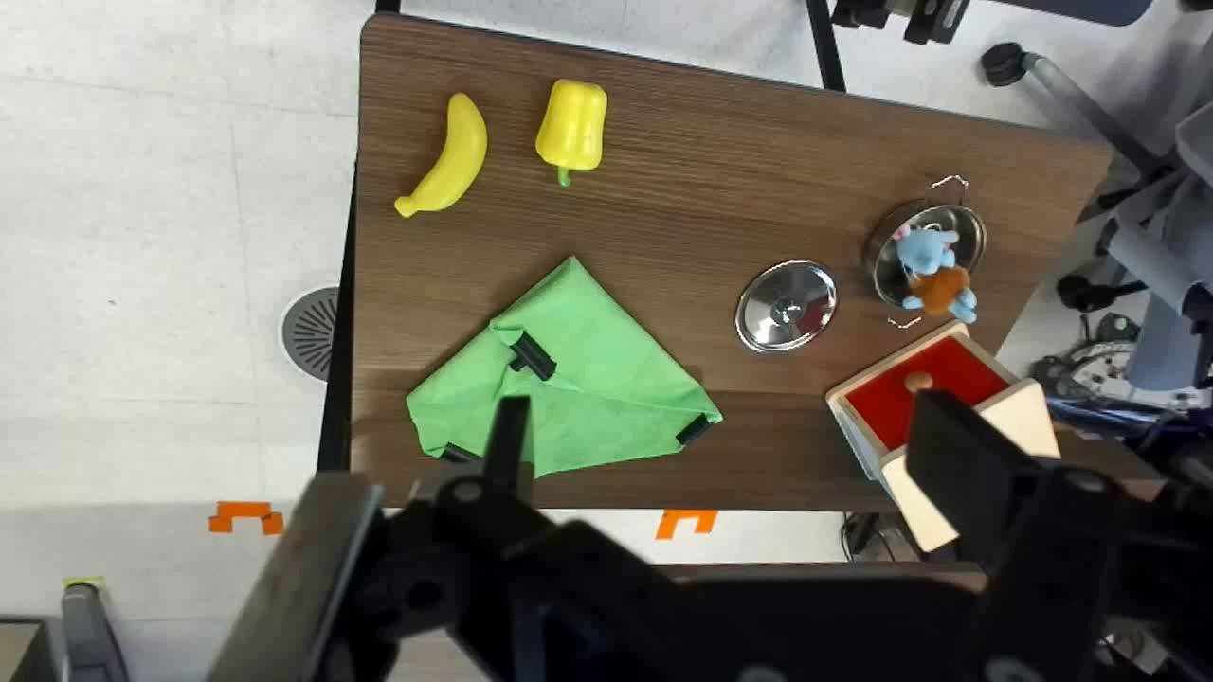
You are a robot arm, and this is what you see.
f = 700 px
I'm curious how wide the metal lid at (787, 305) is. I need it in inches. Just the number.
3.7
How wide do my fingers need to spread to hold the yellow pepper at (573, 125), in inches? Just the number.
1.8
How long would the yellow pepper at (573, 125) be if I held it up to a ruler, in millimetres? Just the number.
77
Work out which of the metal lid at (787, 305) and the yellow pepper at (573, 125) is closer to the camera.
yellow pepper
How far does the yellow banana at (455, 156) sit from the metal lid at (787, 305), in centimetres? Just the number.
31.5
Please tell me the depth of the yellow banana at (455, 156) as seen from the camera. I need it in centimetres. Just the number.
48.9
